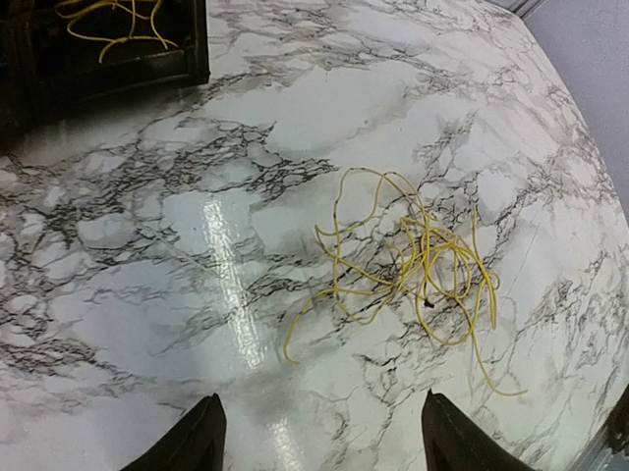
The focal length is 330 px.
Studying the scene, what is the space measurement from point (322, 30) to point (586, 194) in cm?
42.1

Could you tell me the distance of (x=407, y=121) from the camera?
0.277 meters

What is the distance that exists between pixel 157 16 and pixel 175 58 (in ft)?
0.343

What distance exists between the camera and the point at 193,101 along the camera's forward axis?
0.217m

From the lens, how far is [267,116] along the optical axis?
0.764 ft

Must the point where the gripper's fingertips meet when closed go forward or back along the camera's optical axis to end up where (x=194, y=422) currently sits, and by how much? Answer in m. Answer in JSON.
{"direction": "back", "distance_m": 0.019}

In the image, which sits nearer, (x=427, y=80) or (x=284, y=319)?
(x=284, y=319)

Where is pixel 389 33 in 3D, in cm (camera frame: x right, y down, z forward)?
(7.6, -23.0, 31.1)

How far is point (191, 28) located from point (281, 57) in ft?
0.325

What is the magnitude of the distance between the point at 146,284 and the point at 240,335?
0.210ft

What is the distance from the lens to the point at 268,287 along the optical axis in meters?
0.201

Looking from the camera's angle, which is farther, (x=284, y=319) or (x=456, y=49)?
(x=456, y=49)

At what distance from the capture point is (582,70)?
457 mm

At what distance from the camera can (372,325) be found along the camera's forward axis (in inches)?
8.53

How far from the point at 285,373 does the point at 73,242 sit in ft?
0.512

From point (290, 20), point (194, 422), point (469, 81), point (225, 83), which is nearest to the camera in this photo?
point (194, 422)

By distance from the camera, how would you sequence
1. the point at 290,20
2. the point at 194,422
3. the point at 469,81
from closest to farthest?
the point at 194,422 < the point at 290,20 < the point at 469,81

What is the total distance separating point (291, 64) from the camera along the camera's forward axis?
25.4cm

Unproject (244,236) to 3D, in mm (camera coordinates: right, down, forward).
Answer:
(-48, -3, 204)

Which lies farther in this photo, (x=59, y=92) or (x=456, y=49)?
(x=456, y=49)

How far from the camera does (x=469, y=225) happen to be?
0.269m

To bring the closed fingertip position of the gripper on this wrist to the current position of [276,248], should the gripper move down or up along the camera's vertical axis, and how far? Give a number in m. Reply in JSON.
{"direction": "up", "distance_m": 0.049}

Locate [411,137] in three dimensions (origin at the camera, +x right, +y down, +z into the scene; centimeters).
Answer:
(7.9, -9.1, 27.4)

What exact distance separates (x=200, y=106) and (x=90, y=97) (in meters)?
0.081

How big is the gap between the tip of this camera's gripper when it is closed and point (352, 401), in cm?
11.8

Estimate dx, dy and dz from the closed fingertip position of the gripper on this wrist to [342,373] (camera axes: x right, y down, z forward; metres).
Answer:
(0.013, 0.031, 0.108)

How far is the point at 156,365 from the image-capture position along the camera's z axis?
0.549 ft
